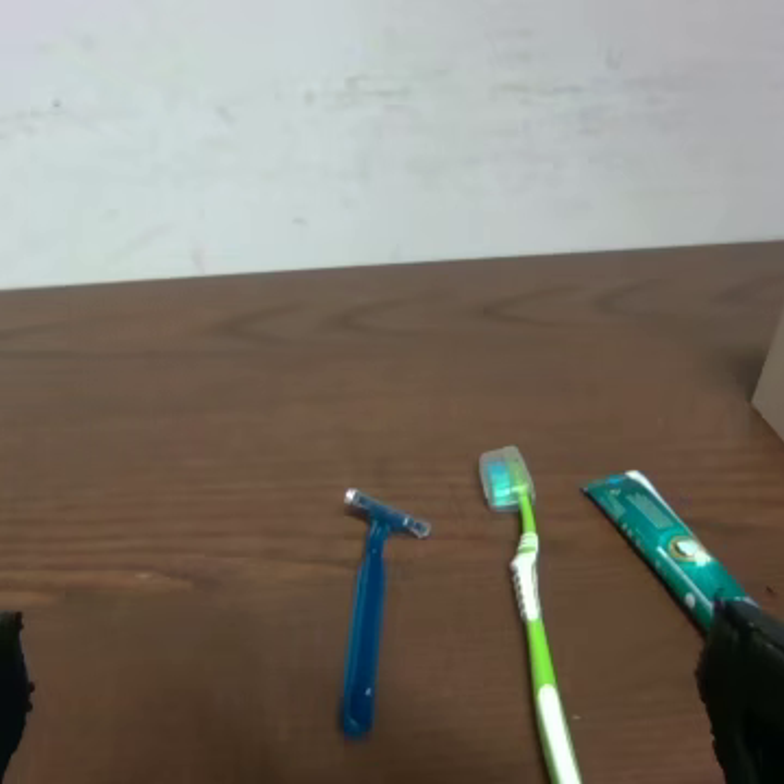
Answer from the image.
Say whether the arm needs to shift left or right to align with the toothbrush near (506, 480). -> right
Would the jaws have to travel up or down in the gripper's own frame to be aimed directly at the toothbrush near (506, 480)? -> down
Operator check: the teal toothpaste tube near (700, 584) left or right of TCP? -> right
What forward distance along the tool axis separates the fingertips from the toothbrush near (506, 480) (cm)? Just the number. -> 23.2
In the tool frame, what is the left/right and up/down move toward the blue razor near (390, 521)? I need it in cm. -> right by 2.1, down by 13.8
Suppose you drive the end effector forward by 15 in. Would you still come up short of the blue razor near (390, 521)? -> no
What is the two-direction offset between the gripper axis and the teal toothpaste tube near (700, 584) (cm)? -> right by 14.7, down by 12.9
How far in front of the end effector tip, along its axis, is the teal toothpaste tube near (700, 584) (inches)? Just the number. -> 6.3
